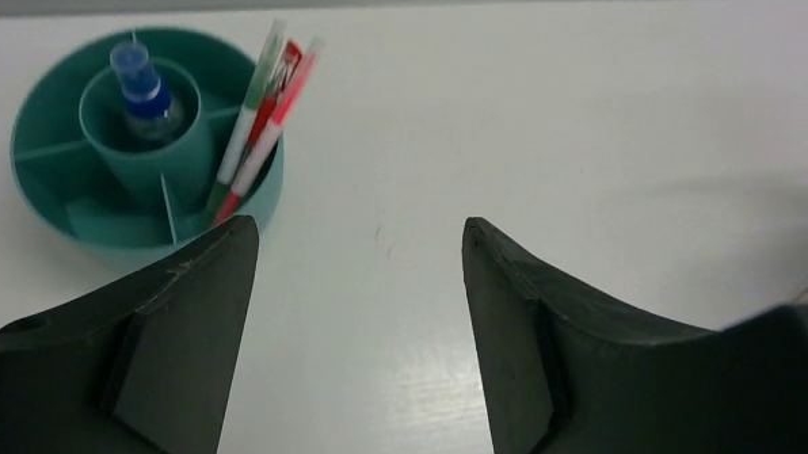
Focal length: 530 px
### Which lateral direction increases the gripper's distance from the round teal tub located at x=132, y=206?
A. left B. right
B

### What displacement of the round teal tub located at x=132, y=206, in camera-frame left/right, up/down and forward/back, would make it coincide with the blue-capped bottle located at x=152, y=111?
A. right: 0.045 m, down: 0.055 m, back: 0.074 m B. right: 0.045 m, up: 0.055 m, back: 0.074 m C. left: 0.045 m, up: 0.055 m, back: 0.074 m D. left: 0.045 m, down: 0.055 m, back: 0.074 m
B

